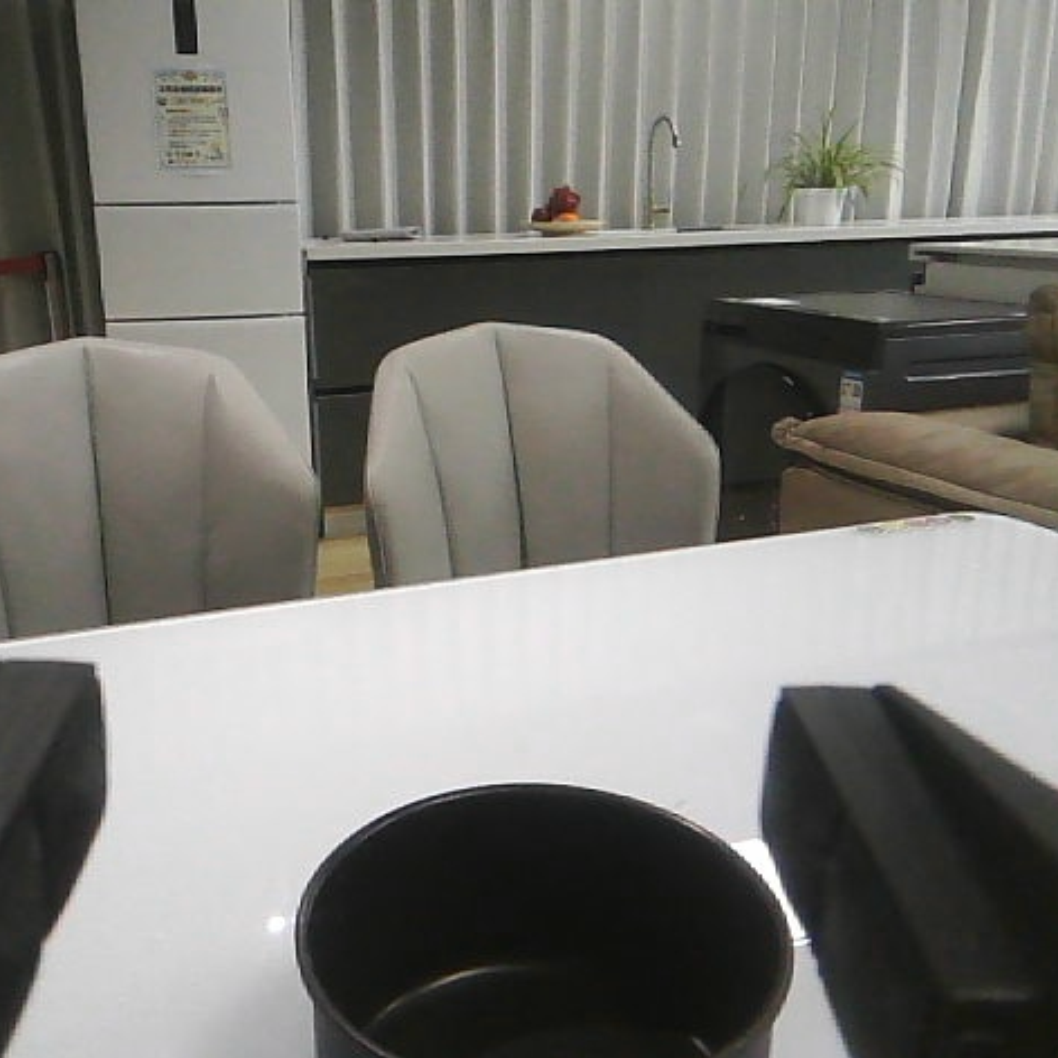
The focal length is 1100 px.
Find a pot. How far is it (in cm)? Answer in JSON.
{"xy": [545, 931], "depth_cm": 46.6}
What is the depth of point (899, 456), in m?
1.758
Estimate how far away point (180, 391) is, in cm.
133.9
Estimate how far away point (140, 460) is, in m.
1.329
